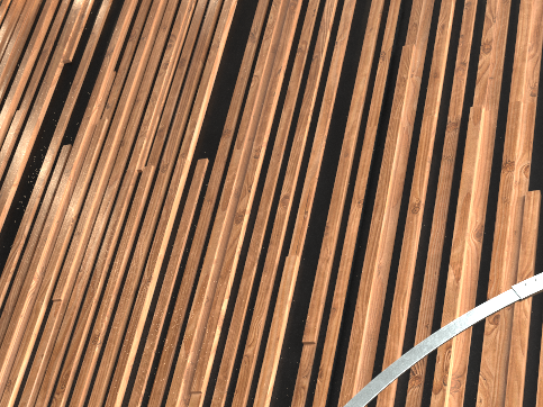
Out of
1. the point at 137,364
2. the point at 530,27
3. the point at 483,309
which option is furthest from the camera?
the point at 530,27

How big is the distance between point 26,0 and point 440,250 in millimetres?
3215

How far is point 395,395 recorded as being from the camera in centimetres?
307

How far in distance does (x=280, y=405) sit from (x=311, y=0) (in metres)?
1.99

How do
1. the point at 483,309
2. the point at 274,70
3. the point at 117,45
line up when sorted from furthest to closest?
the point at 117,45, the point at 274,70, the point at 483,309

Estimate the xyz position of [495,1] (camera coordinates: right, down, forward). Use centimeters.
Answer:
(82, -72, 403)

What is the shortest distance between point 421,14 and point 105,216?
1.48 metres

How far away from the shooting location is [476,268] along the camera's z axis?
10.7ft

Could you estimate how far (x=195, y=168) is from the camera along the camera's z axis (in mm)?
4150

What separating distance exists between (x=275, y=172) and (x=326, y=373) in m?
1.00

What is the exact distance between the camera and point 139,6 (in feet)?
16.7

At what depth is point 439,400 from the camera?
296cm

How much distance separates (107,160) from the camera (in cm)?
438

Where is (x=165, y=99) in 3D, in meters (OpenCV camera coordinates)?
(-0.47, -0.45, 4.53)

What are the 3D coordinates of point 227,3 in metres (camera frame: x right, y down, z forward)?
(-0.21, -0.88, 4.73)

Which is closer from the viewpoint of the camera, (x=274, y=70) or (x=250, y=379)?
(x=250, y=379)

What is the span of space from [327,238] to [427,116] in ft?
1.91

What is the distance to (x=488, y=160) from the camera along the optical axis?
354 cm

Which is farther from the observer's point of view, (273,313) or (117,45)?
(117,45)

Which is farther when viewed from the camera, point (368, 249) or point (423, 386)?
point (368, 249)

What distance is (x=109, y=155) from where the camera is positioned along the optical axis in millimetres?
4403

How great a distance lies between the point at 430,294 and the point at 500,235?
0.29 m

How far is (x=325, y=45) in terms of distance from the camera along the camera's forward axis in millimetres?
4282
